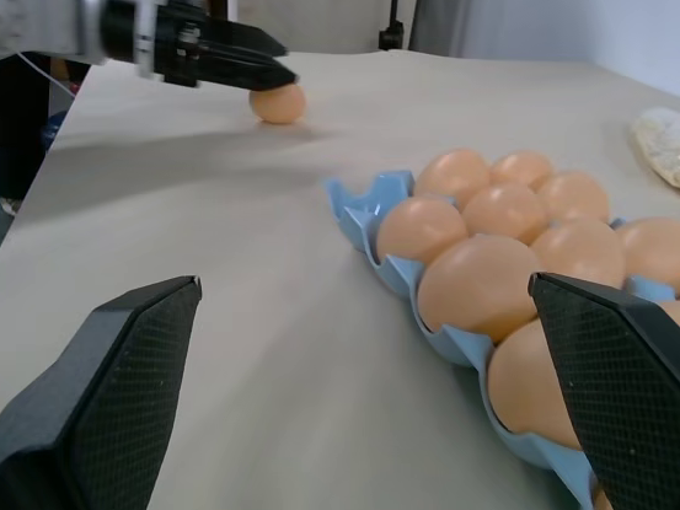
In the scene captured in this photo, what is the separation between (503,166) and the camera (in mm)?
293

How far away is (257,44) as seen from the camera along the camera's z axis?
35.4 cm

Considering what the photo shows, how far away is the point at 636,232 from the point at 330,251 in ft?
0.498

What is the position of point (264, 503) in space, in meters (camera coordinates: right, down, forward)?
(-0.023, 0.076, 0.149)

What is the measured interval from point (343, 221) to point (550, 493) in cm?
15.6

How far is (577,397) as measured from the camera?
8.5 centimetres

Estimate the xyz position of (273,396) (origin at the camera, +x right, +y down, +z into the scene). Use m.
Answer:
(-0.025, 0.053, 0.183)

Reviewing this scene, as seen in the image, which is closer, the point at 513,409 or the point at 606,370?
the point at 606,370

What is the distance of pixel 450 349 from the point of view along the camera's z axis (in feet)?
0.616

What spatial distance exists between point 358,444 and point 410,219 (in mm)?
99

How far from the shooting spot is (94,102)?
0.429 metres

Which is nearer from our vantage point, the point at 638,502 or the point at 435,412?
the point at 638,502

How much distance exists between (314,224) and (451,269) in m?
0.120

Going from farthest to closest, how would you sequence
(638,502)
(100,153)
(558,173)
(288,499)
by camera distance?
(100,153), (558,173), (288,499), (638,502)

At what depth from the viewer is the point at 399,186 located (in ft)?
0.926

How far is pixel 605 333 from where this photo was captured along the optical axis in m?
0.076

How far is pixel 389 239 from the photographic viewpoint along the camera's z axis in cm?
22.1

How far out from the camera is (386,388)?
192 mm

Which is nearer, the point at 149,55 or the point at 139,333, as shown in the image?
the point at 139,333

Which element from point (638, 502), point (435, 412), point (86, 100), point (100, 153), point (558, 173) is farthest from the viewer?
point (86, 100)

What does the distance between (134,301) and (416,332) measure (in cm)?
16.0

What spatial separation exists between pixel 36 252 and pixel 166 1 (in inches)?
7.22

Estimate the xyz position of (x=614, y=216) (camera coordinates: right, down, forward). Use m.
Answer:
(0.197, -0.028, 0.346)
